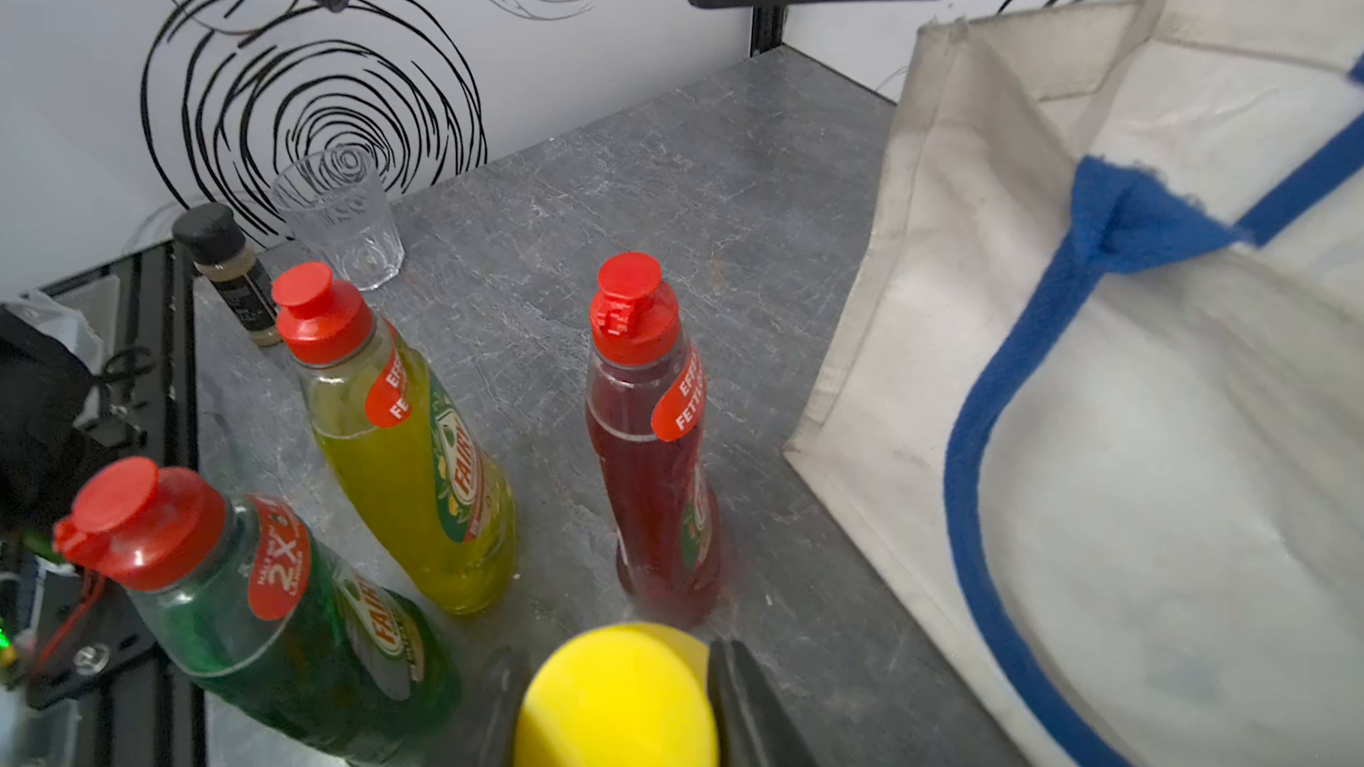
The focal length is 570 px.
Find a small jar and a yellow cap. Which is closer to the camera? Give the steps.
Small jar: pixel (207, 231), depth ≈ 40.3 cm
Yellow cap: pixel (613, 731), depth ≈ 7.5 cm
Compare the depths: 7.5 < 40.3
Answer: yellow cap
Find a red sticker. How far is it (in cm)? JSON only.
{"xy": [281, 569], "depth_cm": 18.0}
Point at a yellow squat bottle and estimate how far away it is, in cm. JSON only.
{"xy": [427, 488], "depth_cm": 24.8}
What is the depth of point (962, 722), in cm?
26.9
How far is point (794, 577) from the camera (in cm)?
31.7
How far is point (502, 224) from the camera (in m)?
0.55
